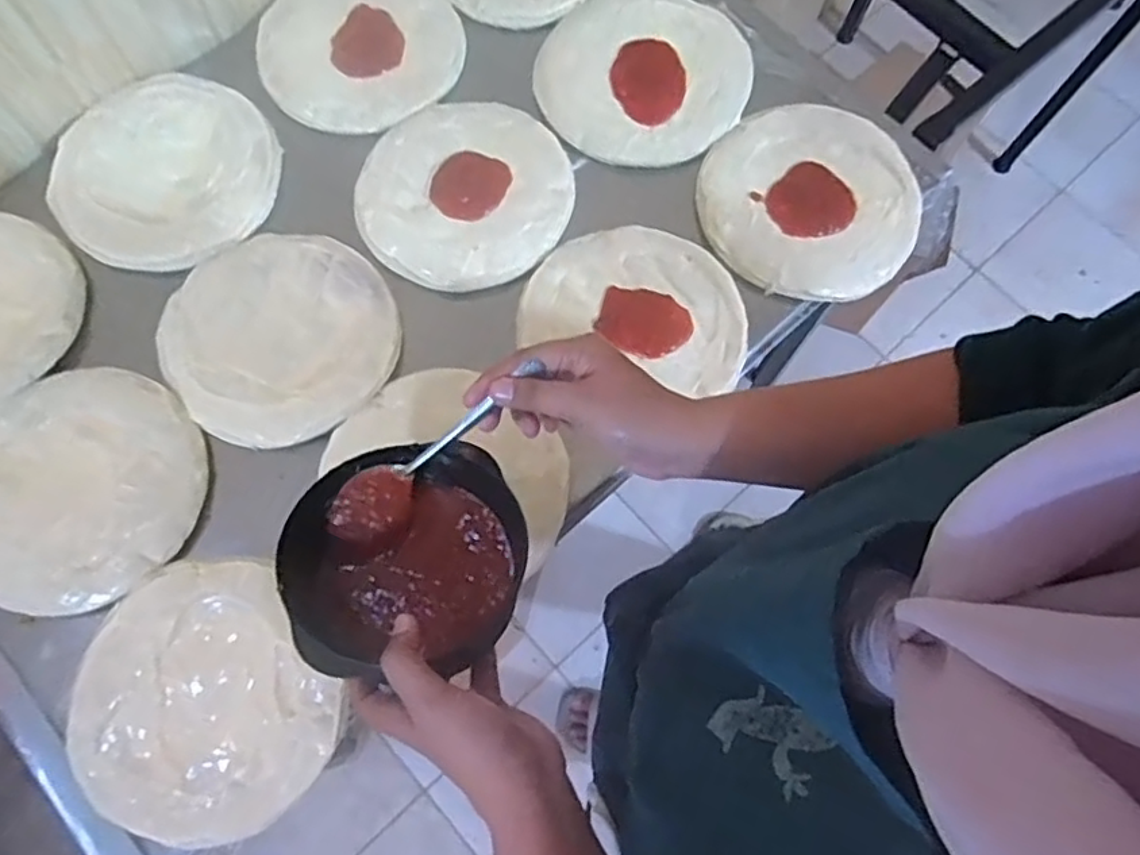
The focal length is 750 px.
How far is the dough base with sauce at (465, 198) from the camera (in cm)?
70.2
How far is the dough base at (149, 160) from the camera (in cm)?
70.6
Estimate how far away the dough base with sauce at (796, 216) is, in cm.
70.7
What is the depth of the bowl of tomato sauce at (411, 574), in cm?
45.2
